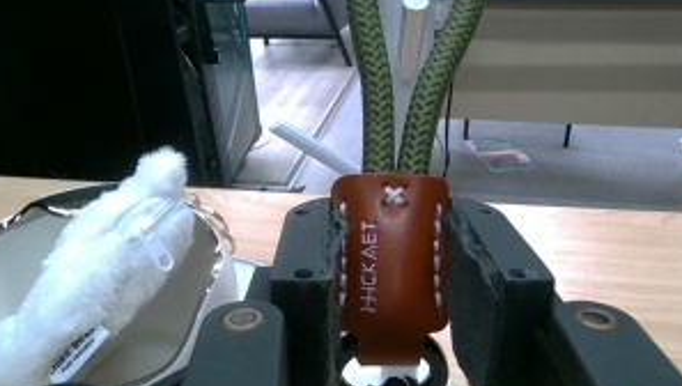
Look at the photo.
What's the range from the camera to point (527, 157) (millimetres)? 1953 millimetres
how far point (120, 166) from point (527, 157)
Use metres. 1.454 metres
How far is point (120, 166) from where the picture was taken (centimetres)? 140.7 centimetres
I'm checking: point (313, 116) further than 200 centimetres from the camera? Yes
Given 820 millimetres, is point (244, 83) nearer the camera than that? No
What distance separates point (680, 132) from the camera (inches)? 83.3 inches
